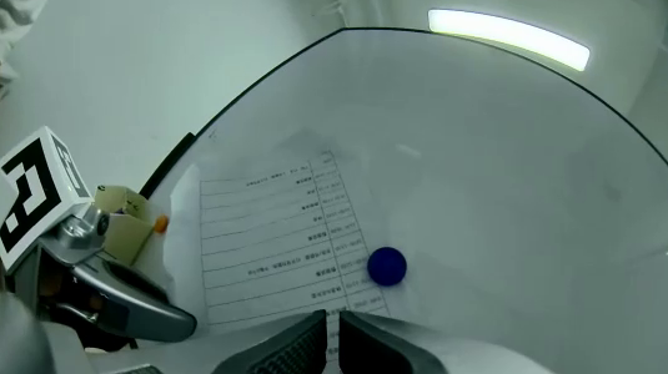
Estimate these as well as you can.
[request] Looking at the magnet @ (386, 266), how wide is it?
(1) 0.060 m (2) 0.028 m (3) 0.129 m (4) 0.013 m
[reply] (2)
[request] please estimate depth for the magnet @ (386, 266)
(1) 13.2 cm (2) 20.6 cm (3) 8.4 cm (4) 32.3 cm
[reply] (1)
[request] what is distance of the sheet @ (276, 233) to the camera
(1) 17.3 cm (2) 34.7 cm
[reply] (1)
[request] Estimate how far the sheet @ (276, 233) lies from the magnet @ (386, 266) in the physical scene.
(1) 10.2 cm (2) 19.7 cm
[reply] (1)
